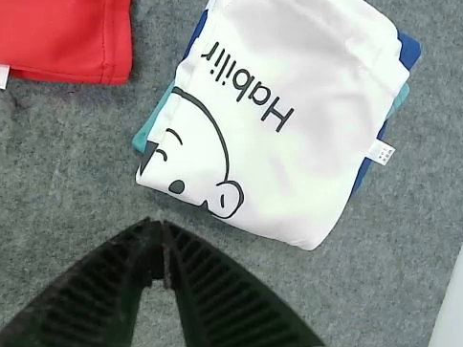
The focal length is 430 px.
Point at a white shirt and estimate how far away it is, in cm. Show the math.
Position in the image: (275, 133)
Edges: (188, 46), (390, 151)
Apparent size = sqrt((390 - 188)^2 + (151 - 46)^2) = 228 px
Real size: about 15.9 cm
Distance = focal length * real size / apparent size = 430 * 15.9 / 228 = 30.0 cm
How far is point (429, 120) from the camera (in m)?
0.412
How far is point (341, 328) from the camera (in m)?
0.406
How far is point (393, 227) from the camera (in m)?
0.413
